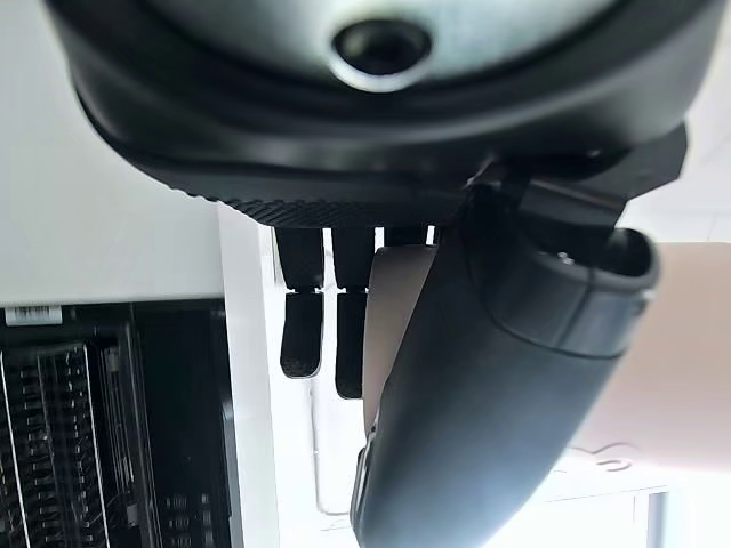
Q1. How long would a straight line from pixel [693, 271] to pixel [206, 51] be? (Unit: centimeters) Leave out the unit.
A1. 11

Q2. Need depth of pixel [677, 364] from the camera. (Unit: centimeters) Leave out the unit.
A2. 8

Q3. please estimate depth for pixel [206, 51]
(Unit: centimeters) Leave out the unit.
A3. 5

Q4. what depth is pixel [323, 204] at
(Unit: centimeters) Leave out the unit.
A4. 8

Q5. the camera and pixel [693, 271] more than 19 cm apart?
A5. No.

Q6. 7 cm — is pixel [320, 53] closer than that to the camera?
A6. Yes.

